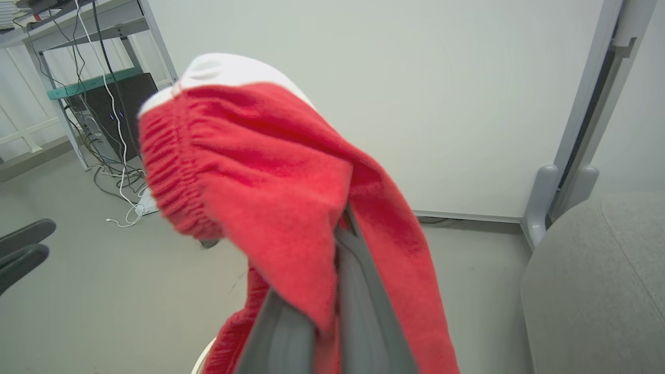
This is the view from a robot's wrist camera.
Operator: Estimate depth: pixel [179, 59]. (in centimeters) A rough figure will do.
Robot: About 68 cm.
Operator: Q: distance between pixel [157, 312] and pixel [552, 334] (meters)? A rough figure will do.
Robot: About 0.85 m.
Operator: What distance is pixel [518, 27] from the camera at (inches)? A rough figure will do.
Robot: About 17 in.
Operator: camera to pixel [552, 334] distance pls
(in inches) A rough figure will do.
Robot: About 13 in.
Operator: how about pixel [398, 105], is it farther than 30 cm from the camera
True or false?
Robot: True.
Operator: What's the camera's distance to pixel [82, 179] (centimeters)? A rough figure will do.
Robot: About 150 cm.
